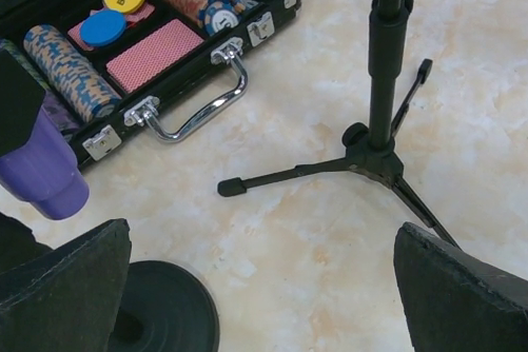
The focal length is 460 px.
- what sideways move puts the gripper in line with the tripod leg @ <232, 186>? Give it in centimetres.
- left: 2.0 cm
